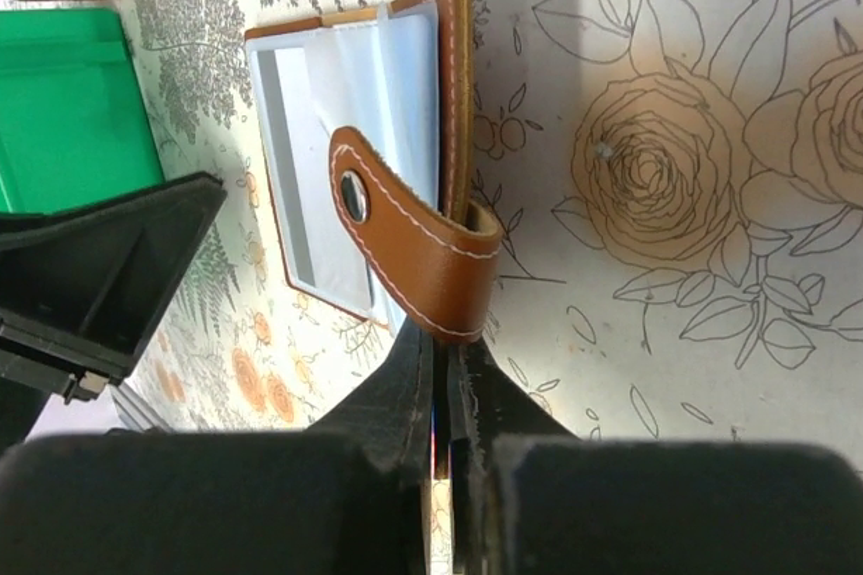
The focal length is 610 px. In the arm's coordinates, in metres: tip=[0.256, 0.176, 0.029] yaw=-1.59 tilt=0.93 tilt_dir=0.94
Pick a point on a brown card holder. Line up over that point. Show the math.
Brown card holder: pixel (432, 248)
Spot straight below the gripper: (514, 294)
Offset right in the picture ≈ 0.025 m (measured in the arm's xy plane; from this camera angle, the point appears left of the landing spot)
Offset up in the picture ≈ 0.034 m
Picture right, in the arm's axes = (cos(yaw), sin(yaw)) = (cos(-1.59), sin(-1.59)) = (-0.019, -1.000)
Picture up, in the arm's axes = (-sin(yaw), cos(yaw)) = (1.000, -0.019)
Move = offset right × picture right + offset up × picture up = 0.025 × (-0.019, -1.000) + 0.034 × (1.000, -0.019) = (0.034, -0.026) m
New position = tip + move = (0.256, 0.176) + (0.034, -0.026) = (0.290, 0.150) m
Length of the move = √(0.034² + (-0.026)²) = 0.043 m
Lined up before the move (within 0.02 m)? 0.043 ≥ 0.02, so no
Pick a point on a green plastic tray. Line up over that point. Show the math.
Green plastic tray: pixel (38, 68)
Spot straight below the gripper: (514, 294)
Offset right in the picture ≈ -0.281 m
Offset up in the picture ≈ 0.044 m
Picture right, in the arm's axes = (cos(yaw), sin(yaw)) = (cos(-1.59), sin(-1.59)) = (-0.019, -1.000)
Picture up, in the arm's axes = (-sin(yaw), cos(yaw)) = (1.000, -0.019)
Move = offset right × picture right + offset up × picture up = -0.281 × (-0.019, -1.000) + 0.044 × (1.000, -0.019) = (0.049, 0.280) m
New position = tip + move = (0.256, 0.176) + (0.049, 0.280) = (0.305, 0.456) m
Length of the move = √(0.049² + 0.280²) = 0.284 m
Lined up before the move (within 0.02 m)? 0.284 ≥ 0.02, so no
